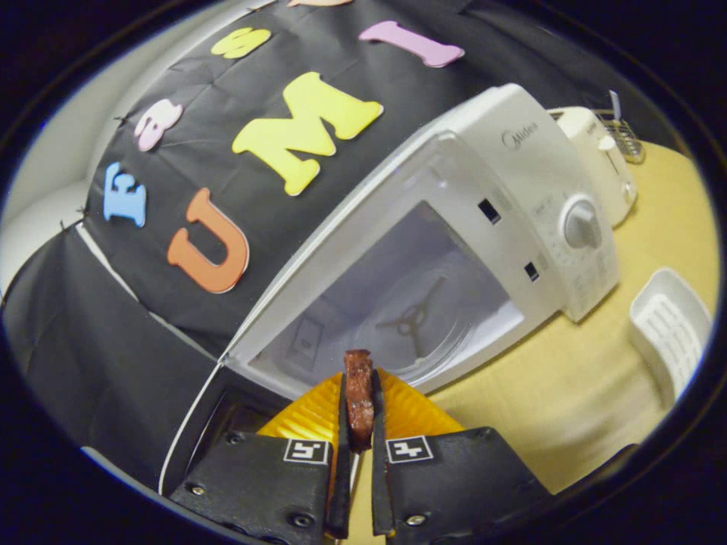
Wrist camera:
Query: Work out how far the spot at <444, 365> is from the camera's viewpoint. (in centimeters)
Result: 26.4 cm
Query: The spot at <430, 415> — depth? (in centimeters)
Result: 8.3 cm
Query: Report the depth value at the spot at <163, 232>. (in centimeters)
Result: 64.2 cm
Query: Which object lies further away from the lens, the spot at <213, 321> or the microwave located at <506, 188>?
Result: the spot at <213, 321>
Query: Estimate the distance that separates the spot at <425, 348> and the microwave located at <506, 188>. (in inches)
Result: 9.8 in
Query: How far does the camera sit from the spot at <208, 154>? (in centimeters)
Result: 54.3 cm
